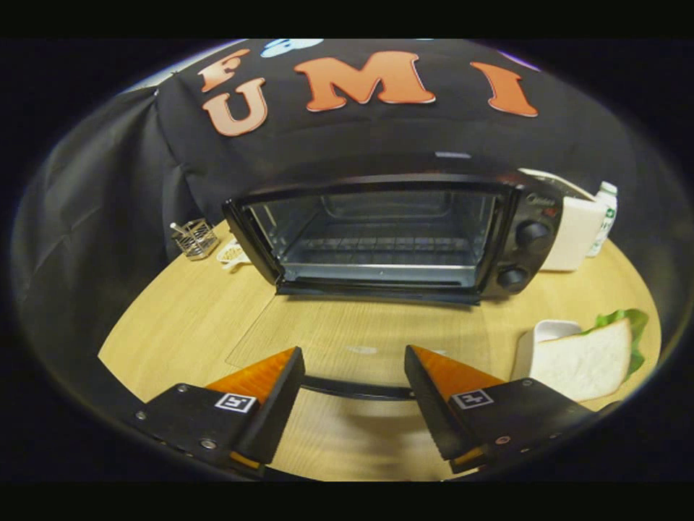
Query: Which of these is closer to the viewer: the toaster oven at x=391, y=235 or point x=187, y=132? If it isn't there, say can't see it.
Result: The toaster oven at x=391, y=235.
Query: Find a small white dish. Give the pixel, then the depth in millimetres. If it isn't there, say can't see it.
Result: x=546, y=334, 187 millimetres
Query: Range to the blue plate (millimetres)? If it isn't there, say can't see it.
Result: can't see it
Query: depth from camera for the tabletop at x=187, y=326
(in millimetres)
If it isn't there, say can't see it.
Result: 386 millimetres.
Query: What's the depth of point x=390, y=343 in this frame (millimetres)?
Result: 265 millimetres.
